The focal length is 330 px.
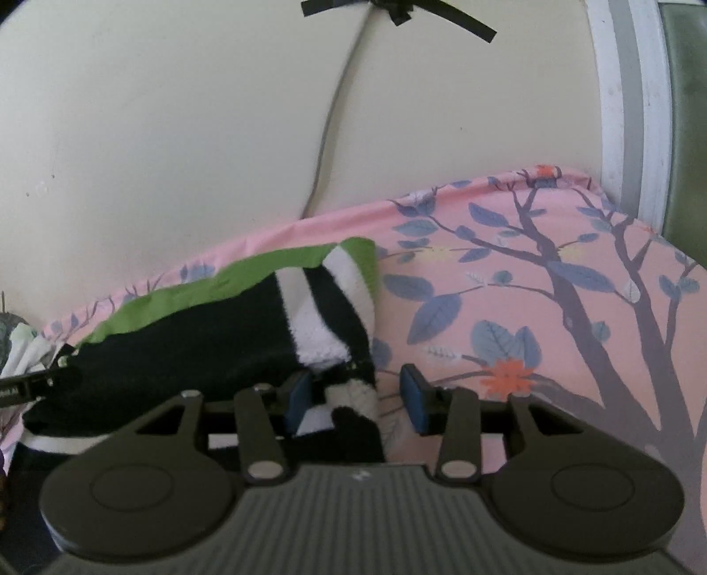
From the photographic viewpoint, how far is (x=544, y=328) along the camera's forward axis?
0.168m

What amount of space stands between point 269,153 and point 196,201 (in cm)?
10.0

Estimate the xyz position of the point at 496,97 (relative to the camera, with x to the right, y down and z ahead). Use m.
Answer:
(0.130, -0.206, 0.273)

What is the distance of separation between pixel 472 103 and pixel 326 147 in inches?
6.08

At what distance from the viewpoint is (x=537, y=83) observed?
25.9 cm

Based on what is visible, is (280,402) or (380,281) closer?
(280,402)

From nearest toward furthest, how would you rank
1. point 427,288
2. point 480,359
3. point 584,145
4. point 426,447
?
point 426,447
point 480,359
point 427,288
point 584,145

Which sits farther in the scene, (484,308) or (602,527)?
(484,308)

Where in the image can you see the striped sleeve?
(332,310)

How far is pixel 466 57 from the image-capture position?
0.253 m

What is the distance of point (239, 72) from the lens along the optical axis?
0.256 metres

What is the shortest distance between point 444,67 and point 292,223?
22.9cm

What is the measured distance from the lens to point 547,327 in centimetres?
16.7

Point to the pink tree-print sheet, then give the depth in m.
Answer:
[530,310], 0.182 m

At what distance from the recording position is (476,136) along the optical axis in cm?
29.7

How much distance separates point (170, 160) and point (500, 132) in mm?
357

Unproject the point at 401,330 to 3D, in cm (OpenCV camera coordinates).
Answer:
(2.0, 1.8, 19.8)

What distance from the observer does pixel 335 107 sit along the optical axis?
284mm

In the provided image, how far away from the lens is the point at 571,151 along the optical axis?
0.301m
